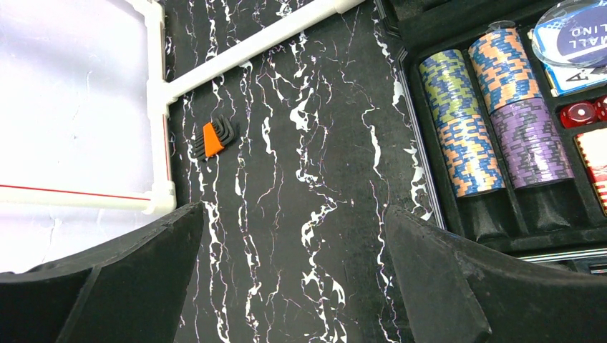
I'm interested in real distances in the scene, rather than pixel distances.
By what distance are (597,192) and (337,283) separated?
0.789ft

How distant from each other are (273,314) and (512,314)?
1.162 feet

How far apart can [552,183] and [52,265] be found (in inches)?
12.80

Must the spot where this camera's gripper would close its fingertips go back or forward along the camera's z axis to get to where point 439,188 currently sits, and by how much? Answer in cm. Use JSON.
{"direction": "forward", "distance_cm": 12.8}

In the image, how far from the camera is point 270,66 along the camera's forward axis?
1.446ft

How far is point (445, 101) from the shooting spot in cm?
27.6

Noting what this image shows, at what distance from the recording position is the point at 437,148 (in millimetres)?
283

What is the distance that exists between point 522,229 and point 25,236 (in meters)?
0.515

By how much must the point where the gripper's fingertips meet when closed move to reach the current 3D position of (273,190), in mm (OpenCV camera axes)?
(-29, 3, 256)

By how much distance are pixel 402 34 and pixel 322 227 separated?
220 mm

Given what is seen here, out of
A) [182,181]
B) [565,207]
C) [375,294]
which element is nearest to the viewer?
[565,207]

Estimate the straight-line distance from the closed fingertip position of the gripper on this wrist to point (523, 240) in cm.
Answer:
20.0

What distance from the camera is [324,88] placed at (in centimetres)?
39.3

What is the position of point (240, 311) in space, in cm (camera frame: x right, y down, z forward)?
(-7.4, 17.8, 40.1)

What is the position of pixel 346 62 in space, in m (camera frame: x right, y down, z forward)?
(0.060, -0.139, 0.383)

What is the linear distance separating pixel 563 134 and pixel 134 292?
0.314 meters

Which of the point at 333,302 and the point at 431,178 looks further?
the point at 333,302

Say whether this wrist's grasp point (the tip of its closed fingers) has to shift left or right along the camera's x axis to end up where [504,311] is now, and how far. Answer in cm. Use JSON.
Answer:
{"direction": "right", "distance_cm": 4.6}

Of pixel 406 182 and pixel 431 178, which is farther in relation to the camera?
pixel 406 182

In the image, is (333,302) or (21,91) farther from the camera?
(21,91)

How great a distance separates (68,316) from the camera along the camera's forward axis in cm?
6.3

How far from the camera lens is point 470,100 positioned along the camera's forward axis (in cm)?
27.0

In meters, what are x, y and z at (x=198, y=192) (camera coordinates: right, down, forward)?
(-0.151, 0.028, 0.470)

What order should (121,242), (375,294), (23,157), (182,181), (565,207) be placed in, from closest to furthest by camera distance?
(121,242) < (565,207) < (375,294) < (23,157) < (182,181)

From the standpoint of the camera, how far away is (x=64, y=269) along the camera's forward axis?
0.071 meters

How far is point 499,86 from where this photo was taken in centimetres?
25.8

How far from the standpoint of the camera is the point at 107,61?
503 mm
